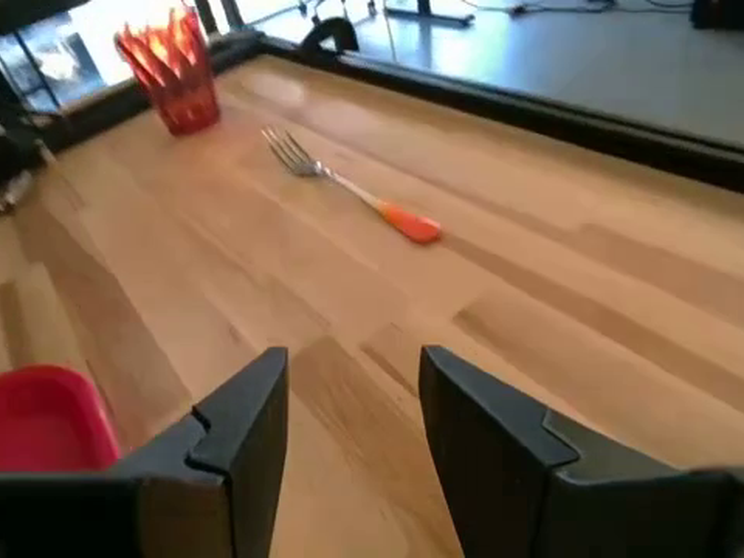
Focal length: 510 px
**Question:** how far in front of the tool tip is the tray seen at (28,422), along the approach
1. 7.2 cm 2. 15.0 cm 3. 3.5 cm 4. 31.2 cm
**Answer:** 2

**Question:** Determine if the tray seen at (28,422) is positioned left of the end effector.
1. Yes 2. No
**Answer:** 1

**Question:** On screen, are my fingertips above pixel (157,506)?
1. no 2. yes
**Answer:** 2

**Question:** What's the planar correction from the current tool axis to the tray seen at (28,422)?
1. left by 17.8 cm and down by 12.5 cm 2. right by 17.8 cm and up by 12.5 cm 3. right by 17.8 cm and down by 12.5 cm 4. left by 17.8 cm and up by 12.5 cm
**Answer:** 1

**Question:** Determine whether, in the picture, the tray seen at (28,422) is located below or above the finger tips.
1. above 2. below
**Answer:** 2

